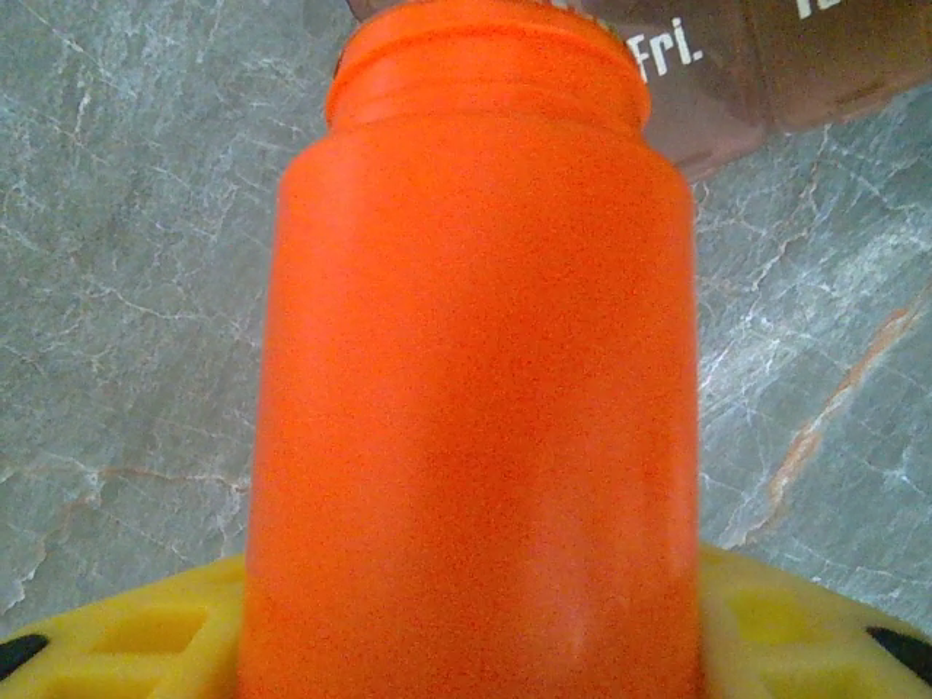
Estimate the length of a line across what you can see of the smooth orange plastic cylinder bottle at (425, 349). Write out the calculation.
Real span ≈ 5.0 cm
Endpoints: (265, 349), (695, 349)
Span in the image = 695 - 265 = 430 px
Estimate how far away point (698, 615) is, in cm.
6.4
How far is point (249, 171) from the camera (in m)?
0.12
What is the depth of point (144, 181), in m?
0.12
